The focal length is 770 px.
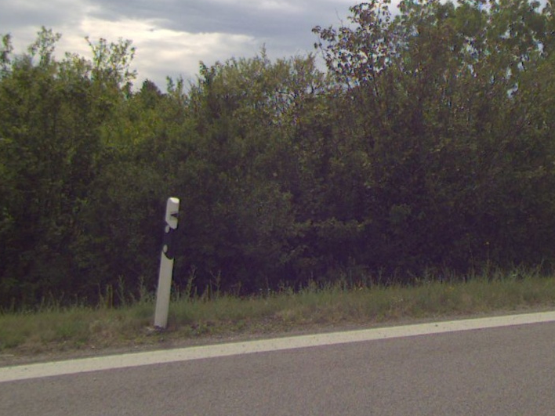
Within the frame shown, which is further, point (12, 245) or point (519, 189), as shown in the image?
point (519, 189)

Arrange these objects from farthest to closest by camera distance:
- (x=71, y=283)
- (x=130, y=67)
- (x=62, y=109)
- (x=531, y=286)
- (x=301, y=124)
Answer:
(x=130, y=67) > (x=62, y=109) > (x=301, y=124) > (x=71, y=283) > (x=531, y=286)

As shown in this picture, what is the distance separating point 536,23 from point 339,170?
41.9 feet

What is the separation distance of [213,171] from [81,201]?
194 cm

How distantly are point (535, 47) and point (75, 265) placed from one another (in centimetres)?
1799

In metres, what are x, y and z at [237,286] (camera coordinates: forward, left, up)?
(12.18, 0.61, -1.16)

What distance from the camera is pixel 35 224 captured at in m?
12.3

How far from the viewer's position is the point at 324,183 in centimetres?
1269

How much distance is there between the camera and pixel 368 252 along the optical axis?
44.0 feet

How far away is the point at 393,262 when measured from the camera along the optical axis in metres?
13.1

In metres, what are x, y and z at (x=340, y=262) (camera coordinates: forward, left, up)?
(12.59, -1.05, -0.84)

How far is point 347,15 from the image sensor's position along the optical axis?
13.3 m

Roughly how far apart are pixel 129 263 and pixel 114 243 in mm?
379

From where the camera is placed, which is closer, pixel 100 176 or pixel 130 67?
pixel 100 176

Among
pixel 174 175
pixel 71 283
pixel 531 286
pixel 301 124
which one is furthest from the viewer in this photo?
pixel 301 124

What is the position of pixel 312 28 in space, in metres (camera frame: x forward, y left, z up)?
(13.56, -0.64, 3.08)

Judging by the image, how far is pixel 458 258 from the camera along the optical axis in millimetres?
13886

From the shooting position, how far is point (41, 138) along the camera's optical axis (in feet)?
41.5

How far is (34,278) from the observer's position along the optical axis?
39.2ft

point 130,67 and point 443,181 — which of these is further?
point 130,67

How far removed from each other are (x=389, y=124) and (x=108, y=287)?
5817mm

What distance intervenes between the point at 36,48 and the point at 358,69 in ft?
19.4

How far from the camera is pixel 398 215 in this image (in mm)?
13416
